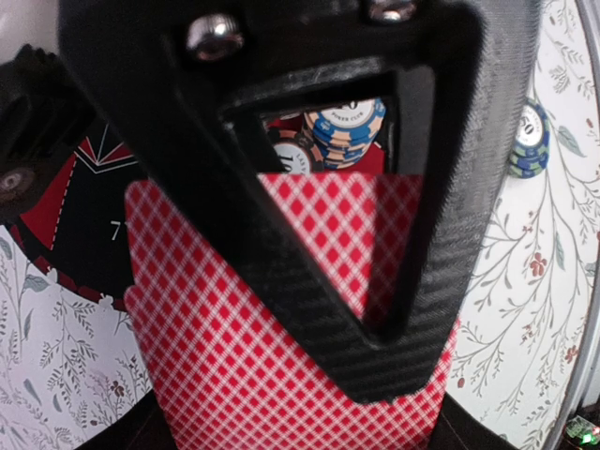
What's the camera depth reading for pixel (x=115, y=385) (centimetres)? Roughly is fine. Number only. 20
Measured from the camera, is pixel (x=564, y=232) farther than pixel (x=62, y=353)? No.
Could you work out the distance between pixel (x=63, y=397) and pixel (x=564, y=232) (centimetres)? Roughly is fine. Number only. 44
